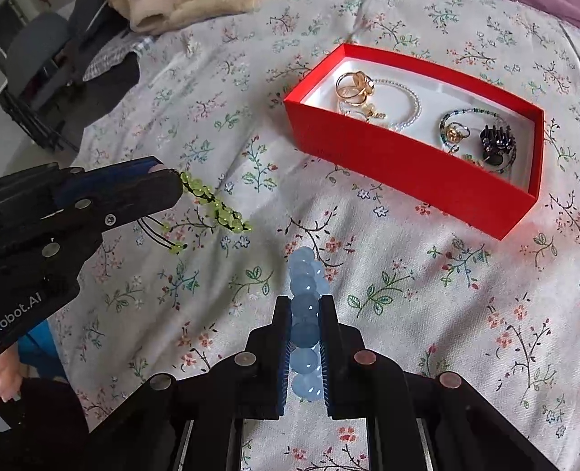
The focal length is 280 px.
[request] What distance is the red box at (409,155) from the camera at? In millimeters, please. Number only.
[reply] 154
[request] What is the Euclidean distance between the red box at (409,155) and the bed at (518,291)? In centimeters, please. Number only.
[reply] 11.5
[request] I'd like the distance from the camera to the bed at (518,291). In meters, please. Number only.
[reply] 0.132
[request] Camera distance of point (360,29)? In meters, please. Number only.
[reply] 0.276
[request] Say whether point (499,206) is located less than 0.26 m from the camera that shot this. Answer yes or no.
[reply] yes
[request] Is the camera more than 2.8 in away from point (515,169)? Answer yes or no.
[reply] yes
